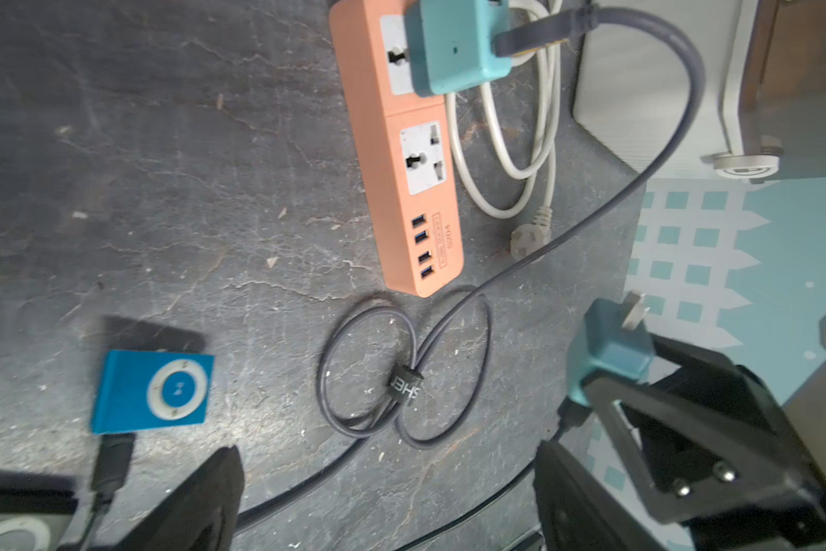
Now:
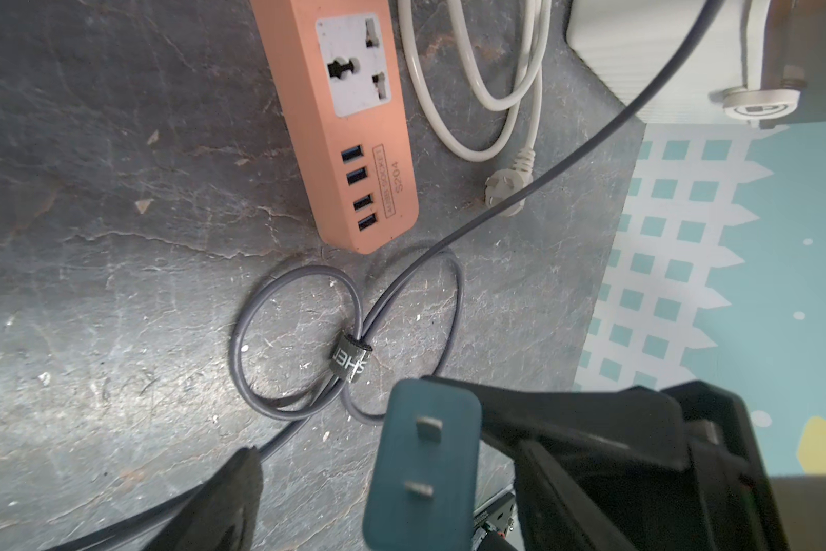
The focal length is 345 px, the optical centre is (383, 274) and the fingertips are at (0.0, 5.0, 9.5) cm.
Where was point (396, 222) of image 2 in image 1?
[447, 271]
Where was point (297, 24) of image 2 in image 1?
[388, 134]
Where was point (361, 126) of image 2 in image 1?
[425, 200]
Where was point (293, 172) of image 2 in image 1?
[369, 233]
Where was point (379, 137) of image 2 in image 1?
[437, 207]
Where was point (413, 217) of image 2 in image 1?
[459, 267]
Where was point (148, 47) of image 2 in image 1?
[285, 152]
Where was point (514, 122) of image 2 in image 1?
[533, 185]
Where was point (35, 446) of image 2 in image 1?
[187, 445]
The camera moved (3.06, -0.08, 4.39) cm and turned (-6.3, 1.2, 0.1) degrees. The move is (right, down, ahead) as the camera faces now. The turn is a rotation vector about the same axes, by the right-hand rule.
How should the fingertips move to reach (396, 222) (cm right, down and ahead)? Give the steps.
Same point in image 1: (447, 271)
Lens distortion: small
With the camera's turn undone = (447, 271) rotated by (6.3, -1.2, -0.1) degrees = (440, 233)
Shift in x = 440 − 396 = 44 px
Pixels from centre = 440 − 383 = 57 px
Depth = (focal length × move right − pixels from centre × move ahead) ÷ shift = (345 × 3.06 − 57 × 4.39) ÷ 44 = (1055.7 − 250.23) ÷ 44 = 805.47 ÷ 44 = 18.3 cm
Right of the camera ≈ 0.7 cm
Down from the camera ≈ -2.6 cm
Offset = (right, down, depth) − fingertips = (0.7, -2.6, 18.3) − (0.0, 5.0, 9.5) = (0.7, -7.6, 8.8) cm
Between the fingers? no
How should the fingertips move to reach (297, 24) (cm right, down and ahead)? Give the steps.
Same point in image 1: (388, 134)
Lens distortion: small
With the camera's turn undone = (388, 134) rotated by (6.3, -1.2, -0.1) degrees = (381, 88)
Shift in x = 381 − 297 = 84 px
Pixels from centre = 381 − 383 = -2 px
Depth = (focal length × move right − pixels from centre × move ahead) ÷ shift = (345 × 3.06 − (-2) × 4.39) ÷ 84 = (1055.7 − (-8.78)) ÷ 84 = 1064.48 ÷ 84 = 12.7 cm
Right of the camera ≈ -3.2 cm
Down from the camera ≈ -8.6 cm
Offset = (right, down, depth) − fingertips = (-3.2, -8.6, 12.7) − (0.0, 5.0, 9.5) = (-3.2, -13.6, 3.2) cm
Between the fingers? no
